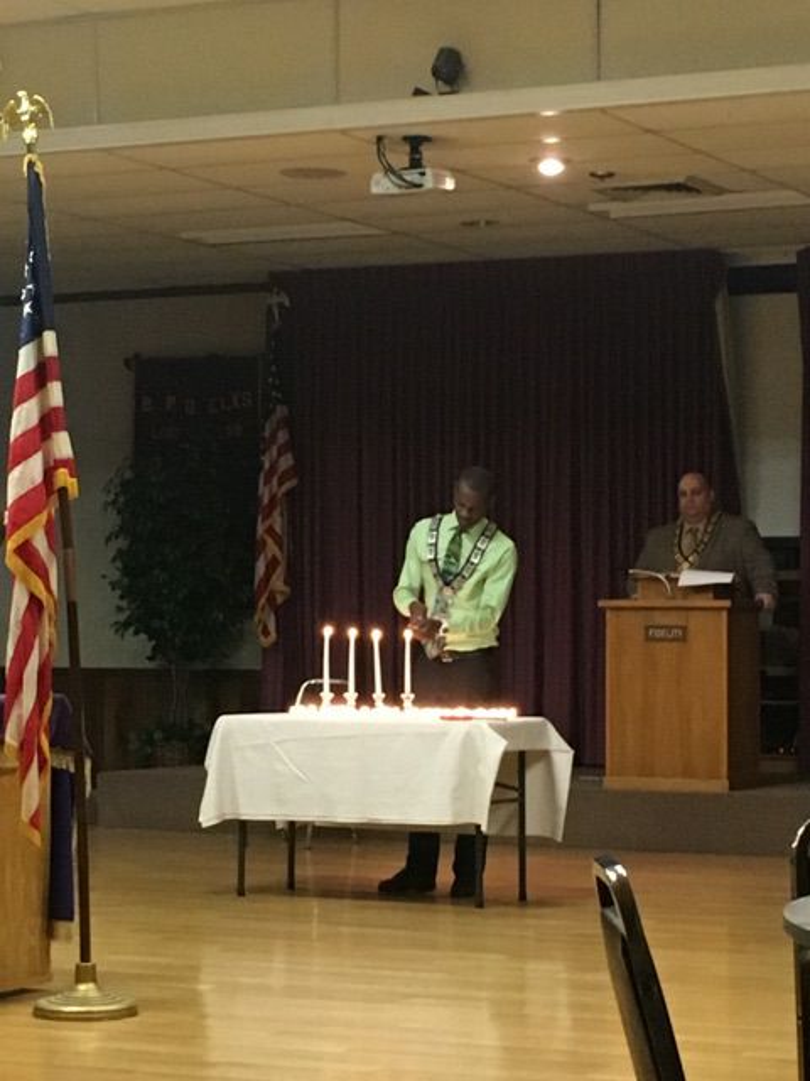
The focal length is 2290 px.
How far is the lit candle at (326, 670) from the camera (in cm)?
927.3
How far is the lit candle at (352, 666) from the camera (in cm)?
918.0
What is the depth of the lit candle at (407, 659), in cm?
928.1
